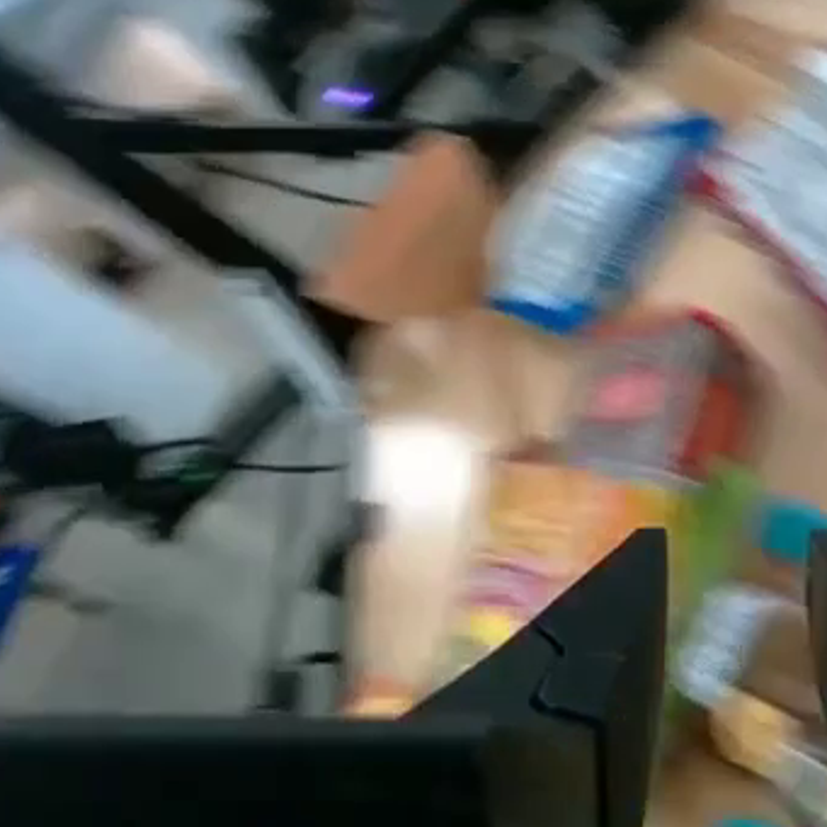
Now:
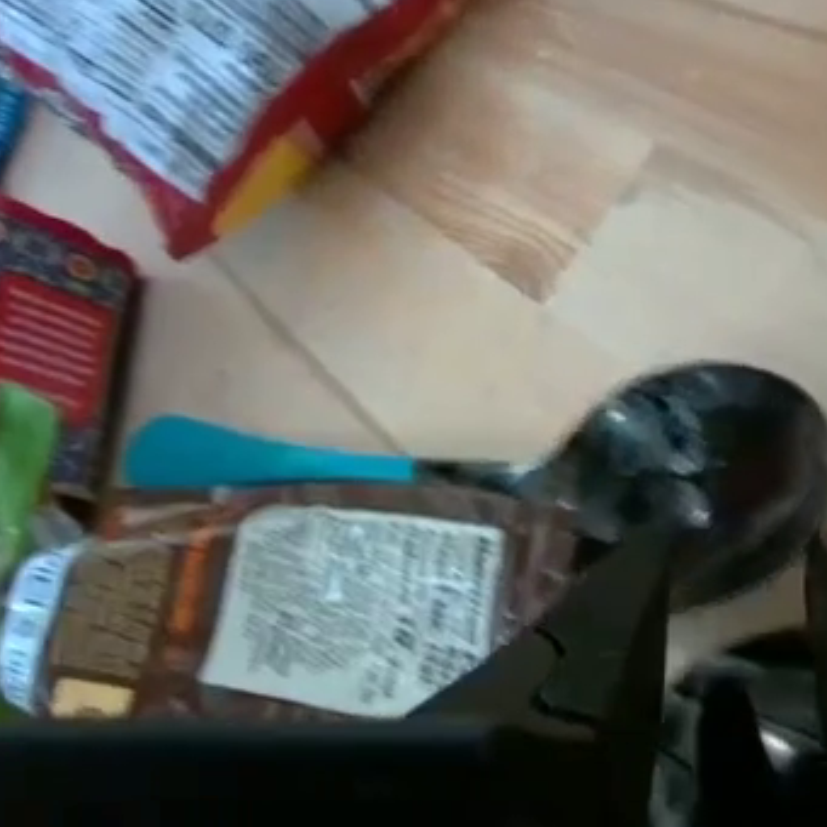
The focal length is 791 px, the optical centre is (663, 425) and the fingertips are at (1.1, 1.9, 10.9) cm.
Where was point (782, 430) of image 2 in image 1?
out of view
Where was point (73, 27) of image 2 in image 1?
[806, 209]
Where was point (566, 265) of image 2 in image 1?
out of view
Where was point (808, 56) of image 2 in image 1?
out of view
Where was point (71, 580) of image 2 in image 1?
[771, 627]
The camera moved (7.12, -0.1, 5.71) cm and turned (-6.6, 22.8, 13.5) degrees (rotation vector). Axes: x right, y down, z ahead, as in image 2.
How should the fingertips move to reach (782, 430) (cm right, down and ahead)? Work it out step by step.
Same point in image 1: out of view, so can't triangulate
Depth ≈ 11.8 cm
Right of the camera = (x − centre x) × depth ÷ focal length = (782 − 663) × 11.8 ÷ 791 = 1.8 cm
Down from the camera = (y − centre y) × depth ÷ focal length = (430 − 425) × 11.8 ÷ 791 = 0.1 cm
Offset = (right, down, depth) − fingertips = (1.8, 0.1, 11.8) − (1.1, 1.9, 10.9) = (0.7, -1.8, 0.9) cm
Is that point where the fingertips would close? maybe
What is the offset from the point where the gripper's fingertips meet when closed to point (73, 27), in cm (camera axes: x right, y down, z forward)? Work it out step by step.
Same point in image 1: (806, 209)
Lens distortion: small
With the camera's turn undone = (806, 209) rotated by (6.6, -22.8, -13.5) degrees = (419, 110)
Parallax in x = 419 − 73 = 346 px
Pixels from centre = 419 − 663 = -244 px
Depth = (focal length × move right − pixels from centre × move ahead) ÷ parallax = (791 × 7.12 − (-244) × 5.71) ÷ 346 = (5631.92 − (-1393.24)) ÷ 346 = 7025.16 ÷ 346 = 20.3 cm
Right of the camera ≈ -15.3 cm
Down from the camera ≈ -10.3 cm
Offset = (right, down, depth) − fingertips = (-15.3, -10.3, 20.3) − (1.1, 1.9, 10.9) = (-16.4, -12.2, 9.4) cm
Is that point where the fingertips would close? no
